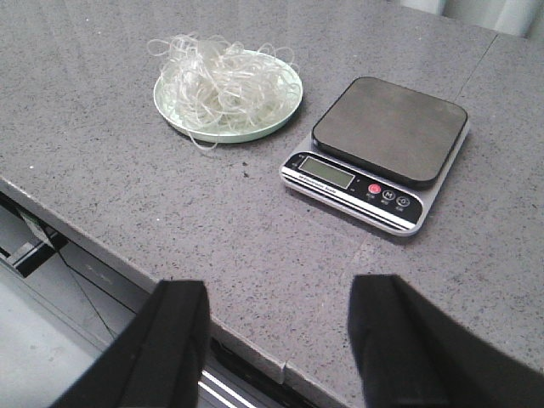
please estimate depth for the scale
Say it as you would aloud.
Answer:
Forty-two centimetres.
How wide does the scale measure? Say it as you would aloud.
Answer:
Fourteen centimetres.
